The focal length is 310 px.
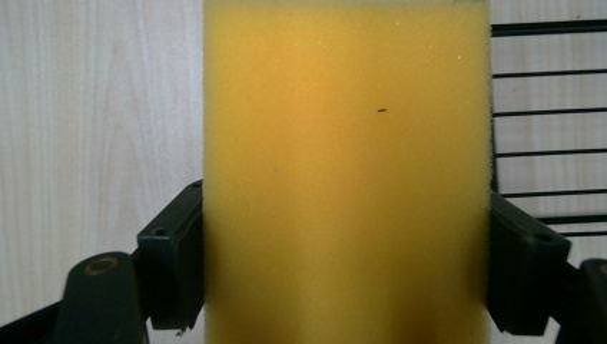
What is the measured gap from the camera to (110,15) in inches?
6.61

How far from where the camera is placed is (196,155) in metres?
0.166

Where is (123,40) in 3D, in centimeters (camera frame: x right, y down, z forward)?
(-9.7, -7.1, 16.7)

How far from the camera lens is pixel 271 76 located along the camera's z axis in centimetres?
6.5

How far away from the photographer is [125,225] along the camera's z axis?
0.165 meters

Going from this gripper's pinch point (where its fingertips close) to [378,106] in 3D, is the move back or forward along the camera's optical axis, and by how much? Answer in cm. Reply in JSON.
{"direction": "back", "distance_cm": 4.7}

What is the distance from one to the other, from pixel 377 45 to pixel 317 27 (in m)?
0.013

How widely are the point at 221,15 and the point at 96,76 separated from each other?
5.42 inches

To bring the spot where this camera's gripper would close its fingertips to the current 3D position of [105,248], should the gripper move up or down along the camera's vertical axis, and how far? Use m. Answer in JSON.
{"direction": "down", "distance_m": 0.034}

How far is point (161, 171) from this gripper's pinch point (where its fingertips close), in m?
0.100

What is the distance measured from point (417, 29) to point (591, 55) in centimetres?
17.6

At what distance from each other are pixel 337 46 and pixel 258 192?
0.115 feet

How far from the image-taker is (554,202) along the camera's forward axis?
16.9cm

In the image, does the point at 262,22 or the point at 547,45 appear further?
the point at 547,45

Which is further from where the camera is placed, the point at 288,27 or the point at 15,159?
the point at 15,159

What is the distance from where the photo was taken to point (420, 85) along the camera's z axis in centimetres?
6.5

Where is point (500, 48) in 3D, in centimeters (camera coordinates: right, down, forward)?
(10.9, -6.8, 17.0)

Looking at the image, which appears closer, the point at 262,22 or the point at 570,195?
the point at 262,22

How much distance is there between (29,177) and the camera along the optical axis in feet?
0.540

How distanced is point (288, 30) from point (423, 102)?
0.103ft

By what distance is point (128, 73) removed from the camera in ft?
0.548

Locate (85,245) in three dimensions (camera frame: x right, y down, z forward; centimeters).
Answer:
(-11.6, 3.9, 16.4)

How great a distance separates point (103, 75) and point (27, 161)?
61mm

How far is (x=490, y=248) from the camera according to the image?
0.076m

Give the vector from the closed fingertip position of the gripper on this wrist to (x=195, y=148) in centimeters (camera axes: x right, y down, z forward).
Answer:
(-6.6, -1.9, 5.4)
